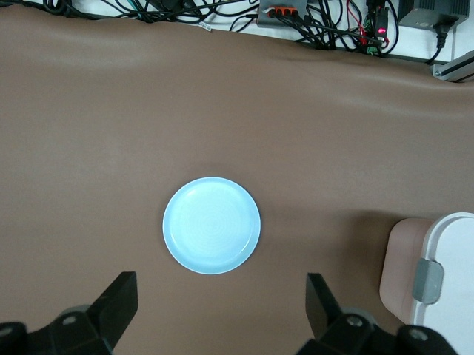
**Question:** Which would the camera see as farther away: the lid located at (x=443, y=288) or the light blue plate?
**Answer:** light blue plate

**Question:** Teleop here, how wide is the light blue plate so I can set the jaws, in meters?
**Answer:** 0.185

